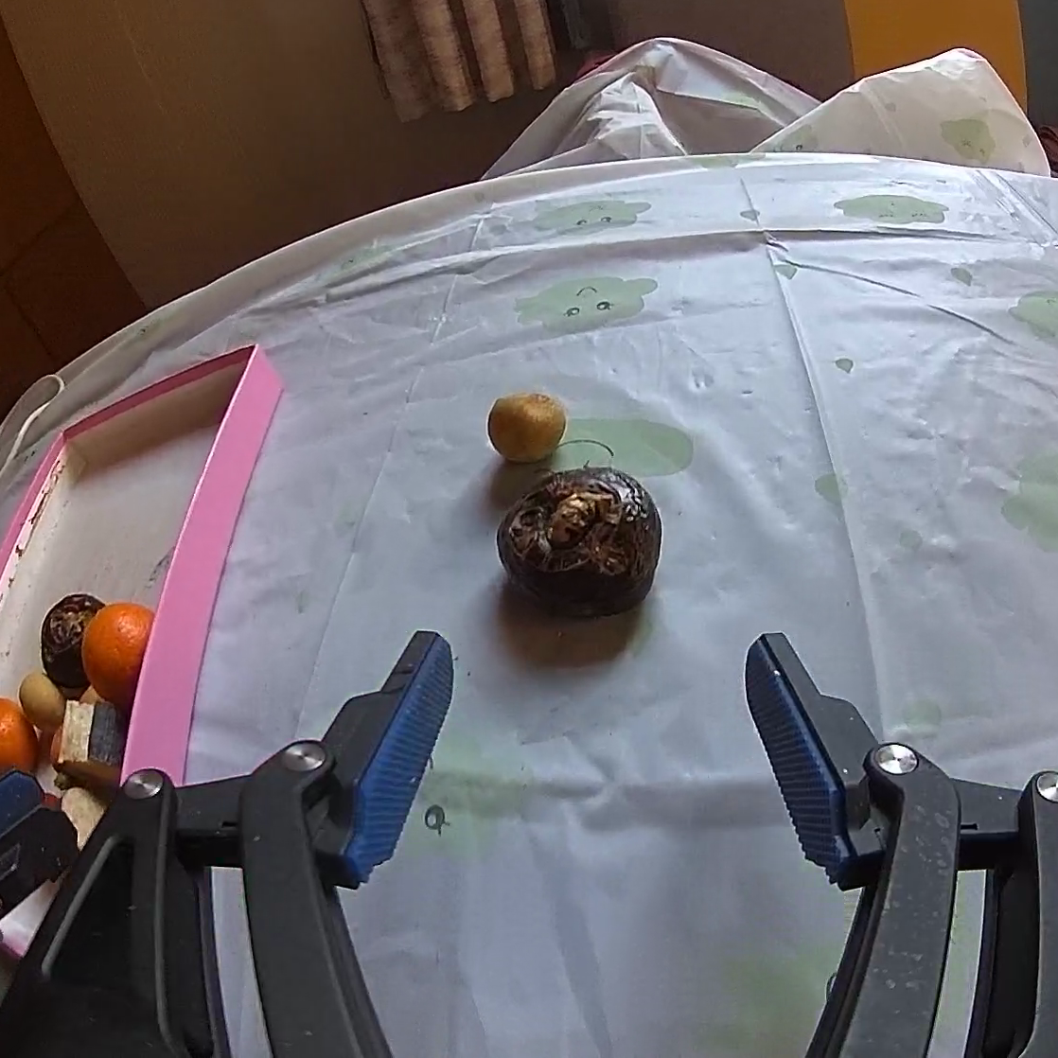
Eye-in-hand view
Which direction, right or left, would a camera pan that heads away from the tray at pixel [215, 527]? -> Right.
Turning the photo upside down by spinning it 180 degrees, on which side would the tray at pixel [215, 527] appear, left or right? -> Right.
